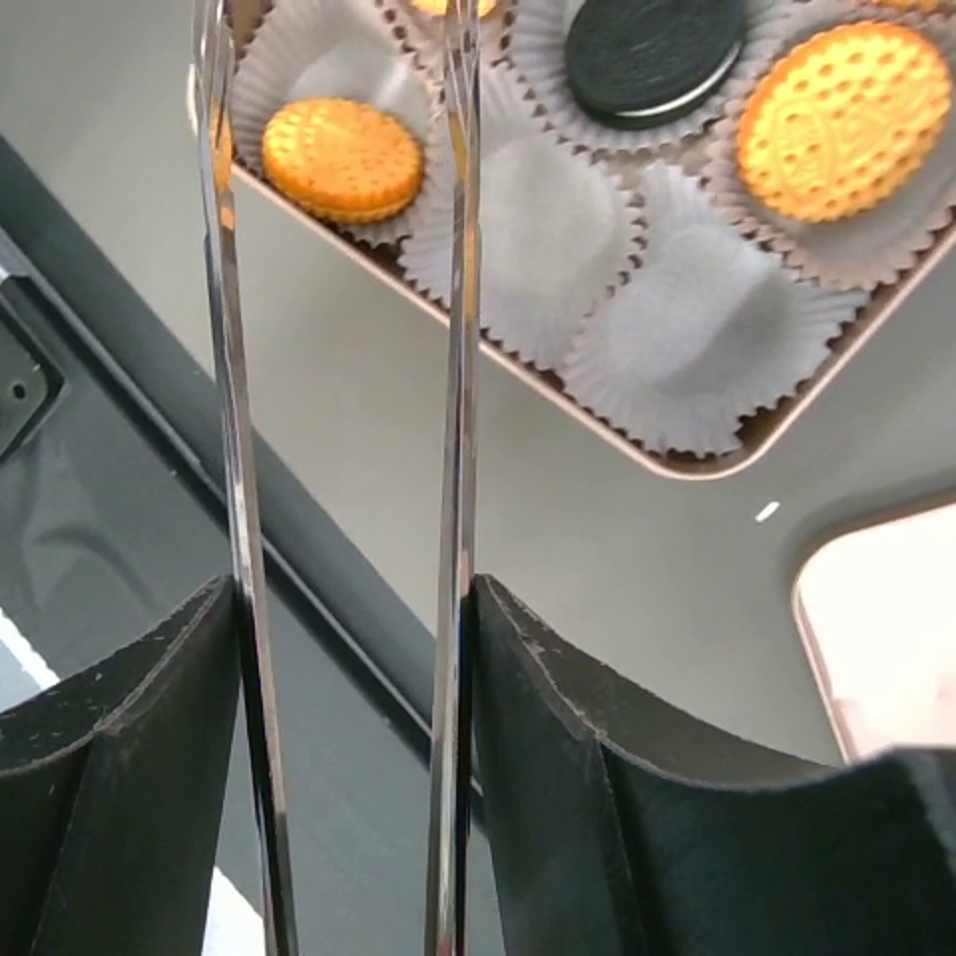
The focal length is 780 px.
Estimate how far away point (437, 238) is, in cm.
23.3
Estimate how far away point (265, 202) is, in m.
0.28
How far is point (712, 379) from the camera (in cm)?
22.9
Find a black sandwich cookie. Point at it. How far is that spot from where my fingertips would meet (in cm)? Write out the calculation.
Where the fingertips would meet: pixel (354, 590), depth ≈ 14.9 cm
Black sandwich cookie: pixel (646, 60), depth ≈ 20.5 cm
Forward = object depth − fingertip depth = 20.5 − 14.9 = 5.6 cm
Right of the fingertips ≈ 7.6 cm
Down from the fingertips ≈ -13.3 cm
Straight-line distance = √(forward² + right² + down²) = √(5.6² + 7.6² + (-13.3)²) = 16.3 cm
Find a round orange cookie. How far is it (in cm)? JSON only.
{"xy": [845, 118], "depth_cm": 19.2}
